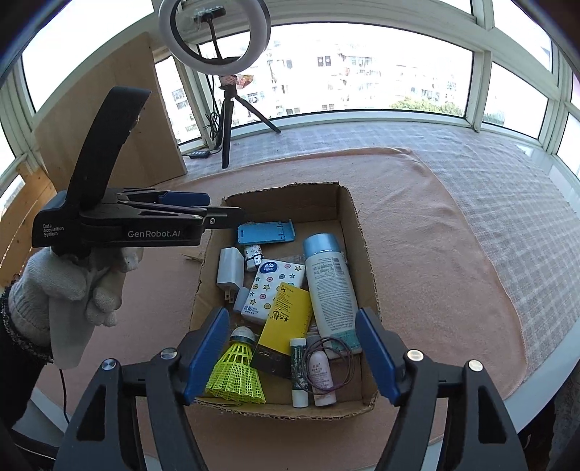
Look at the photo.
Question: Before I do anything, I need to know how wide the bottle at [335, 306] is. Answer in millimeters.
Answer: 46 mm

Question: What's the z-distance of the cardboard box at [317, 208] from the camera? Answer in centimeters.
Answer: 31.0 cm

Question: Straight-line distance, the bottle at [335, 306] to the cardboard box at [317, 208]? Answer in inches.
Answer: 5.9 in

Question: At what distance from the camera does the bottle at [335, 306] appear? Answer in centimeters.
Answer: 21.6 cm

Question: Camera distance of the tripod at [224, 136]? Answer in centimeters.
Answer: 44.2 cm

